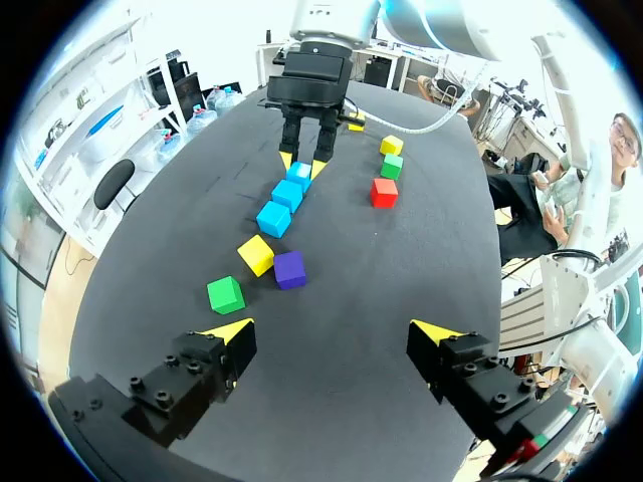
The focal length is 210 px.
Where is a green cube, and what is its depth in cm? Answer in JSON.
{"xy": [224, 291], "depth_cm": 19.7}
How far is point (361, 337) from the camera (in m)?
0.21
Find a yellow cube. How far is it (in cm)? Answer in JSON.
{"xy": [257, 255], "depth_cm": 21.9}
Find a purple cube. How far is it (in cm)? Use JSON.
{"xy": [288, 265], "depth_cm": 21.6}
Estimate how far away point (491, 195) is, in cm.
84.0
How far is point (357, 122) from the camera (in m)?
0.23
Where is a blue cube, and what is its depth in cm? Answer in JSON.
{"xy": [273, 220], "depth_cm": 24.1}
